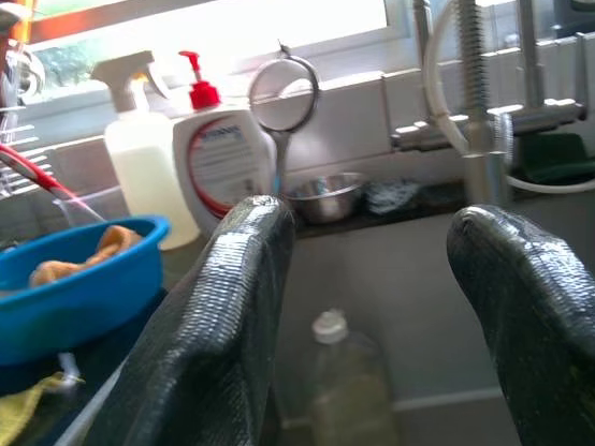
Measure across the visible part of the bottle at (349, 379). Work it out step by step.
Physical span ≈ 7.8 cm
Endpoints: (308, 383), (387, 377)
Apparent span = sqrt((387 - 308)^2 + (383 - 377)^2) = 79 px
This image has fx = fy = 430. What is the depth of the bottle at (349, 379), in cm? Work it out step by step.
Depth = focal length * physical span / apparent span = 430 * 7.8 / 79 = 42.5 cm
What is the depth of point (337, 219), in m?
0.422
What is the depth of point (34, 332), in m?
0.263
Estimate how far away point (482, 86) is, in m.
0.230
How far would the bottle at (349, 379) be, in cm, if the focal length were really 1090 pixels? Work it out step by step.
Depth = focal length * physical span / apparent span = 1090 * 7.8 / 79 = 107.6 cm
